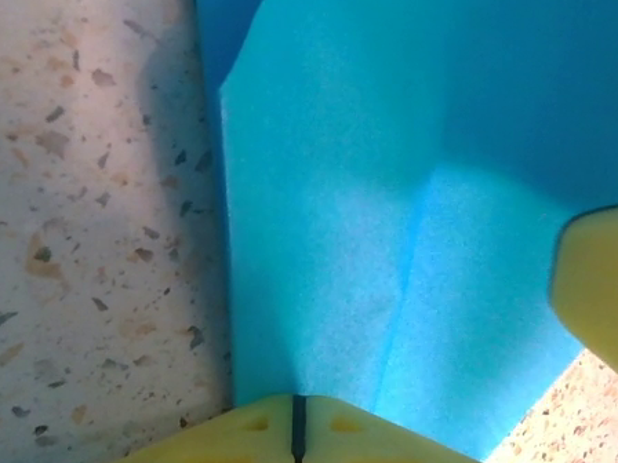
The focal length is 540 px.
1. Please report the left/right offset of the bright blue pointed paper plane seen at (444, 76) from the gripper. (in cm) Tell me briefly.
Approximately 2.4 cm to the right.
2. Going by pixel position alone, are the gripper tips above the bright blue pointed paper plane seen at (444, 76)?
No.
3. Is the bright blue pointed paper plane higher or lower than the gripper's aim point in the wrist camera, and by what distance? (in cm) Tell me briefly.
You need 5.4 cm up.
